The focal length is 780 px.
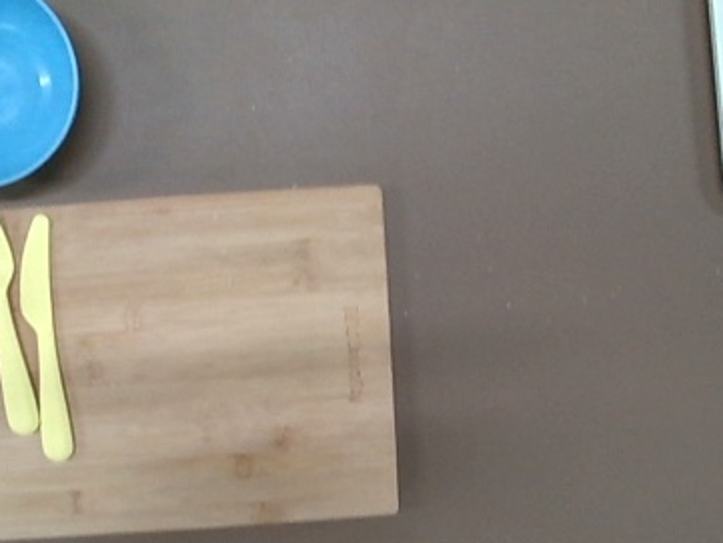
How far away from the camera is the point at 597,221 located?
56.7 cm

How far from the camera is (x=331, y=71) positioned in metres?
0.537

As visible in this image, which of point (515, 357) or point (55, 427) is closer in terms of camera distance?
point (55, 427)

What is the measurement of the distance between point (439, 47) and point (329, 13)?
7.9 cm

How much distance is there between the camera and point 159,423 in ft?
1.761

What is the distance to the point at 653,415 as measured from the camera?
0.588 meters

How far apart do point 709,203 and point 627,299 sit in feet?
0.292

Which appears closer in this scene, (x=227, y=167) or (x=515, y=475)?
(x=227, y=167)

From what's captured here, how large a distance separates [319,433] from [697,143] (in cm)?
33.7

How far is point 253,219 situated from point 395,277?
10.9 cm

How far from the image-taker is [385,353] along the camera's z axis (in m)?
0.548

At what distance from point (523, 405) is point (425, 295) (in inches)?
4.31

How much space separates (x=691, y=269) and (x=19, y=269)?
475mm

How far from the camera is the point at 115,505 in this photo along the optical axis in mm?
541

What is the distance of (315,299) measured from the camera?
53.9 centimetres

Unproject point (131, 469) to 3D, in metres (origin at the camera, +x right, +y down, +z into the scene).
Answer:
(-0.164, 0.141, 0.539)

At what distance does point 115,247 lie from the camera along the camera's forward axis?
0.521 meters

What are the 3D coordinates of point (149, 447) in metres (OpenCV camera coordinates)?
(-0.151, 0.125, 0.538)

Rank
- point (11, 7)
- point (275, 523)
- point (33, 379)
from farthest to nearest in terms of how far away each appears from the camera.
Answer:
point (275, 523), point (33, 379), point (11, 7)

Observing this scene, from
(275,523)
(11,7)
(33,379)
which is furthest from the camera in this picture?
(275,523)

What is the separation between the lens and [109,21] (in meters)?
0.517

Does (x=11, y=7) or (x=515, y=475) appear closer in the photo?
(x=11, y=7)

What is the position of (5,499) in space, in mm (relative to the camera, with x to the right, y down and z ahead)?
(-255, 164, 532)
